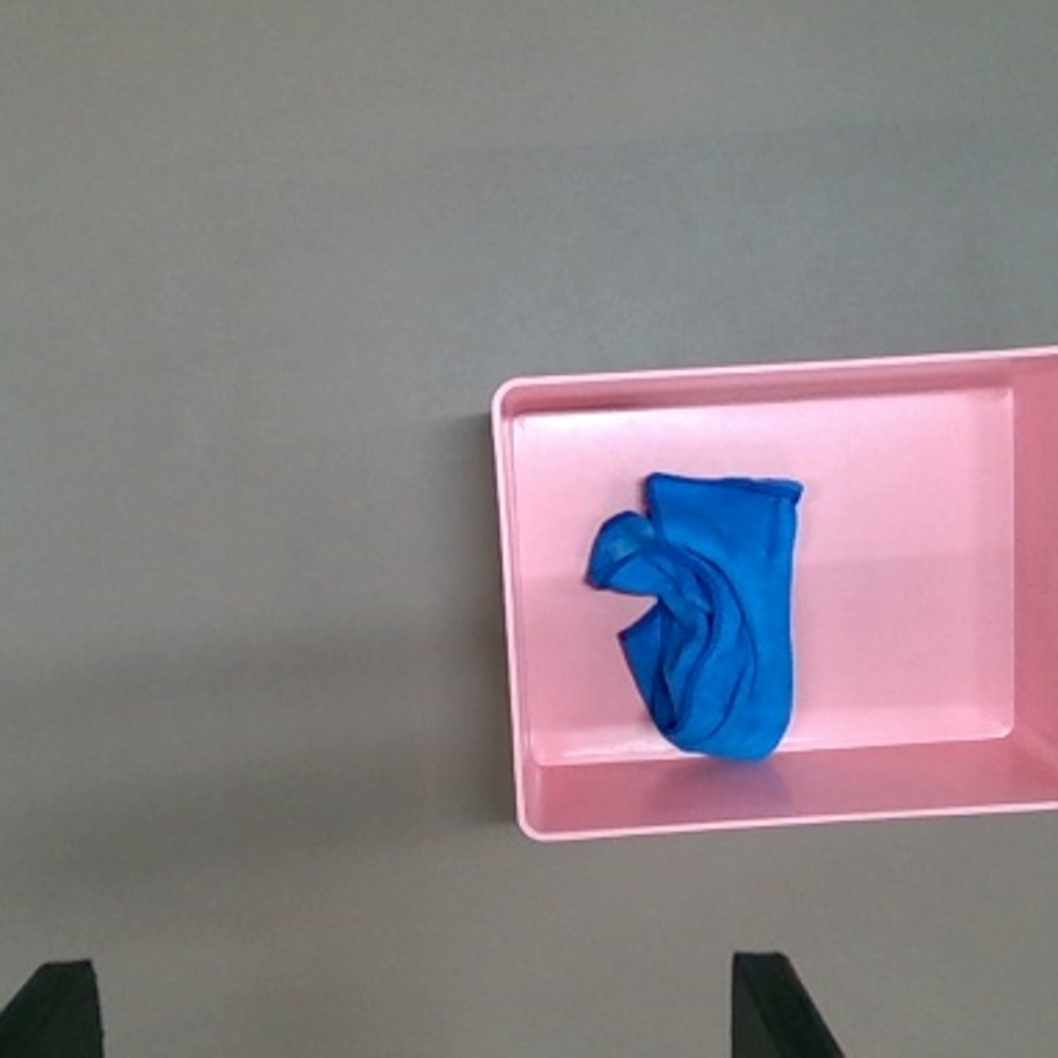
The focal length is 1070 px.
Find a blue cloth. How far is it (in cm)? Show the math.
Location: (711, 542)
Endpoints: (685, 750), (695, 480)
Size in pixels = √((695 − 685)² + (750 − 480)²) = 270 px
True size ≈ 16.1 cm
Depth = focal length × true size ÷ size in pixels = 1070 × 16.1 ÷ 270 = 63.8 cm
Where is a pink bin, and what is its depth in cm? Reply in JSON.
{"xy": [962, 512], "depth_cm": 63.7}
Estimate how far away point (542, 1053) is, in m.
0.69
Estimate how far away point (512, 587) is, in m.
0.58
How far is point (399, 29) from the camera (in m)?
0.61
